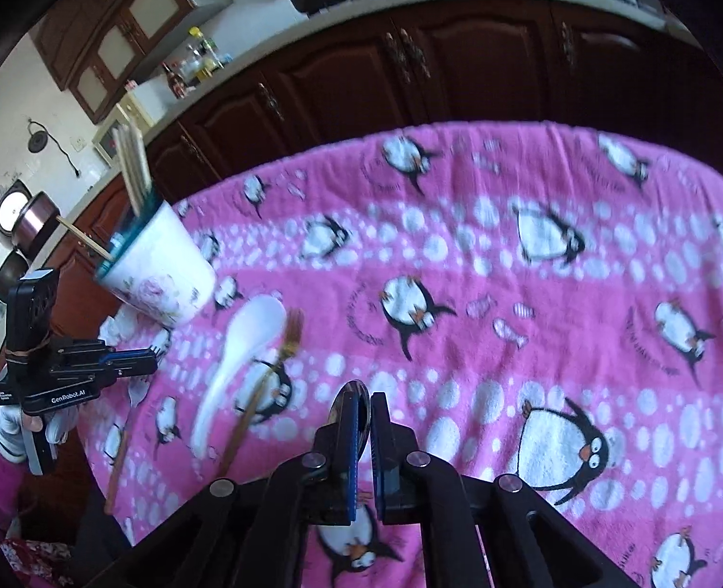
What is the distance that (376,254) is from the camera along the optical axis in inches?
9.13

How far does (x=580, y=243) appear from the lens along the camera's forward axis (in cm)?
16.4

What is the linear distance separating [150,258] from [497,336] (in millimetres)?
295

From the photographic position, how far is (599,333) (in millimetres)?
129

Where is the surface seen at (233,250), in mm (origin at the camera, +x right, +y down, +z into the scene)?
(-154, -56, 334)

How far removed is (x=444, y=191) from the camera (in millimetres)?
224

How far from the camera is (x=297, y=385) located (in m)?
0.18

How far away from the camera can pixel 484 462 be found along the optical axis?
113 millimetres

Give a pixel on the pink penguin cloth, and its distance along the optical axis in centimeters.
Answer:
(497, 298), 17.0 centimeters

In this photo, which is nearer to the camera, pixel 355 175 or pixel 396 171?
pixel 396 171

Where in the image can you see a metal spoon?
(340,403)

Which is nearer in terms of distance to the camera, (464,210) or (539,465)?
(539,465)

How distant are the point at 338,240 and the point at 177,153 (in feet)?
3.65

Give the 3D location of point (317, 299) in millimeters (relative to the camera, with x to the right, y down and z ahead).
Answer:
(-34, 4, 227)

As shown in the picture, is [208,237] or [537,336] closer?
[537,336]

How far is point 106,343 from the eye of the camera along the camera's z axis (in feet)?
1.09

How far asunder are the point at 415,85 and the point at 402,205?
0.63m

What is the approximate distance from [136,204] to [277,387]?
285 mm

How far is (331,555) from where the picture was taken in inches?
4.13
